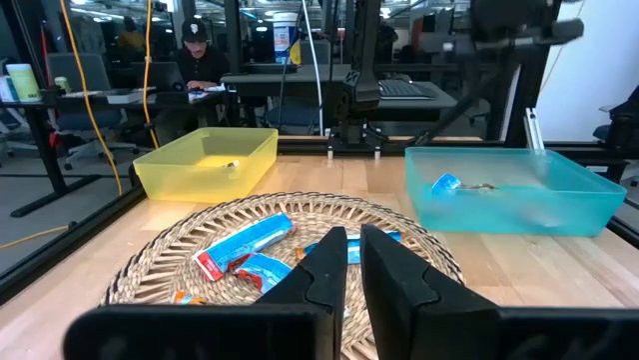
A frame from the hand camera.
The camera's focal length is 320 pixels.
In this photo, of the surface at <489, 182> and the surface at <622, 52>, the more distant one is the surface at <622, 52>.
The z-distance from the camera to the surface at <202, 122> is 230cm.
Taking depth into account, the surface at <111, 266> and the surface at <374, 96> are 56cm apart.
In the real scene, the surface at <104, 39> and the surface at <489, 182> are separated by 367cm, point to point.
